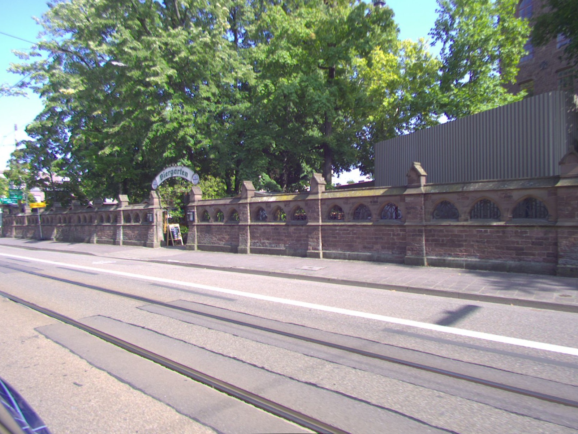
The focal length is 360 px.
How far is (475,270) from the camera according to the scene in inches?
346

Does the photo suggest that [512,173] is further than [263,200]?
No

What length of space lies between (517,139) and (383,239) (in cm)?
466

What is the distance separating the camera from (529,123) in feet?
32.1

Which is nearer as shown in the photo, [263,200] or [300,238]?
[300,238]

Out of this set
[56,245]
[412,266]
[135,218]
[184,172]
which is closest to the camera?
[412,266]

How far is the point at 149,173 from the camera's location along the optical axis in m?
31.7

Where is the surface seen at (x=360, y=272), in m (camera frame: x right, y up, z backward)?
(1.86, -1.39, -9.27)

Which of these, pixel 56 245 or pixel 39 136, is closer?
pixel 56 245

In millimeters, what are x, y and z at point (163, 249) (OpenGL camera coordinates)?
(-6173, -1542, -17874)

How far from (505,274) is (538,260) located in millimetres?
876

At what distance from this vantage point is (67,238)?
1033 inches

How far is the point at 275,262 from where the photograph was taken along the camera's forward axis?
1193 cm

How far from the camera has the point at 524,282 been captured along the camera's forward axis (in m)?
7.45

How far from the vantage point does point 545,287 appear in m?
6.78

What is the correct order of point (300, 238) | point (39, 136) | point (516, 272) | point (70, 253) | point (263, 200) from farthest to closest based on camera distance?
point (39, 136)
point (70, 253)
point (263, 200)
point (300, 238)
point (516, 272)

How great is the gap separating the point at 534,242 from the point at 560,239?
0.50 m

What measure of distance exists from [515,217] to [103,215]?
869 inches

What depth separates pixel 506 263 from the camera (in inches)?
339

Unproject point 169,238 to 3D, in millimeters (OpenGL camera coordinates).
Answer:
(-6252, -1091, -19040)

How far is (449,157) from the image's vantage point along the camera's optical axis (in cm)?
1218

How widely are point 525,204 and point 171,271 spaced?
31.9 ft

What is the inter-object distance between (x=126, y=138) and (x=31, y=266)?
15.4 metres
